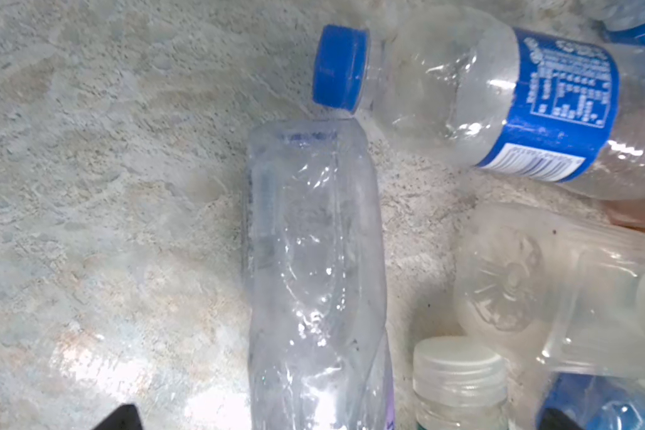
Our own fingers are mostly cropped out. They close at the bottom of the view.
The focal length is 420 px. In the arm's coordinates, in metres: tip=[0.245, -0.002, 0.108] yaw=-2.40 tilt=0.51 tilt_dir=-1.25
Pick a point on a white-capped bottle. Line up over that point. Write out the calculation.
White-capped bottle: pixel (462, 415)
Going straight down, the gripper lands at: (300, 341)
Gap right in the image ≈ 0.072 m
Gap up in the image ≈ -0.041 m
Image right, in the arm's axes = (cos(yaw), sin(yaw)) = (cos(-2.40), sin(-2.40)) = (-0.737, -0.675)
Image up, in the arm's axes = (-sin(yaw), cos(yaw)) = (0.675, -0.737)
Move = gap right * image right + gap up * image up = 0.072 * (-0.737, -0.675) + (-0.041) * (0.675, -0.737) = (-0.081, -0.018) m
Goal = tip + move = (0.245, -0.002) + (-0.081, -0.018) = (0.164, -0.020) m
Length of the move = sqrt((-0.081)^2 + (-0.018)^2) = 0.083 m
Lined up to begin with (within 0.02 m)? 0.083 >= 0.02, so no
